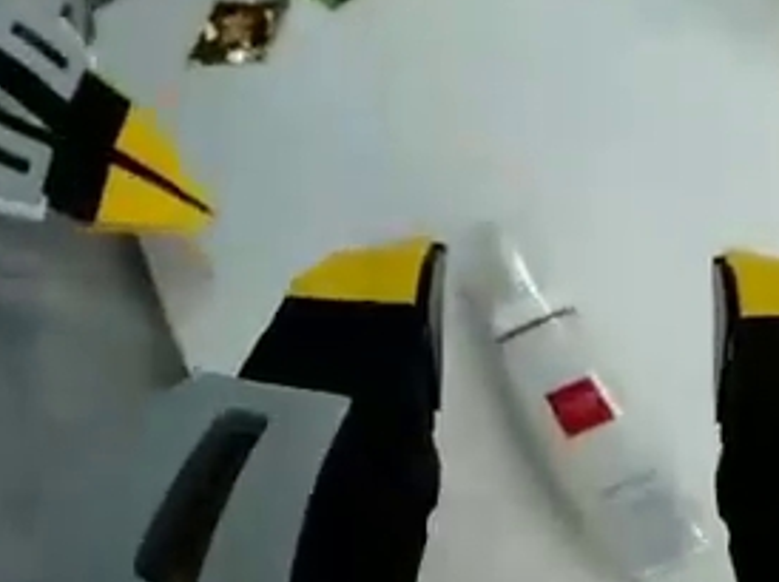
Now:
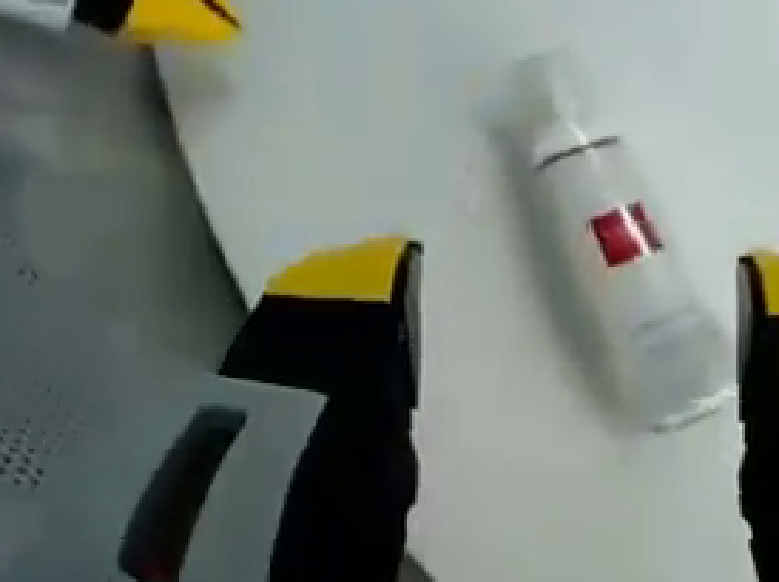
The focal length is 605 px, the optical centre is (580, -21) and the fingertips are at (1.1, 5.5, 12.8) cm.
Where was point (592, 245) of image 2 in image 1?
[552, 419]
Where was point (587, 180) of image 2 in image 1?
[547, 350]
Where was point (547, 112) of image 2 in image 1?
[504, 283]
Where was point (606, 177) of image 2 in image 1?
[567, 344]
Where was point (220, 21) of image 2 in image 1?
[189, 208]
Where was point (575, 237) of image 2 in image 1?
[536, 410]
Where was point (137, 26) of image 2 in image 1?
[109, 220]
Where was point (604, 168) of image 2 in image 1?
[564, 335]
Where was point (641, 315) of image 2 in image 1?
[607, 480]
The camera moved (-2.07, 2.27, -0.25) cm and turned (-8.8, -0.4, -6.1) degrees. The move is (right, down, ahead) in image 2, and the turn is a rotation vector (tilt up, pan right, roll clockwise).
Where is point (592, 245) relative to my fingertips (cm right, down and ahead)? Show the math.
In image 1: (552, 419)
Lens distortion: too large to triangulate
Estimated depth ≈ 14.4 cm
Right of the camera ≈ 0.3 cm
Down from the camera ≈ 6.8 cm
Offset = (right, down, depth) - fingertips = (0.3, 6.8, 14.4) - (1.1, 5.5, 12.8) = (-0.8, 1.3, 1.6) cm
Is that point where the fingertips would close? no
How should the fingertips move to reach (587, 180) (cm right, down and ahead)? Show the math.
In image 1: (547, 350)
Lens distortion: too large to triangulate
Estimated depth ≈ 15.7 cm
Right of the camera ≈ 0.2 cm
Down from the camera ≈ 5.4 cm
Offset = (right, down, depth) - fingertips = (0.2, 5.4, 15.7) - (1.1, 5.5, 12.8) = (-0.9, -0.1, 2.9) cm
Is that point where the fingertips would close? no
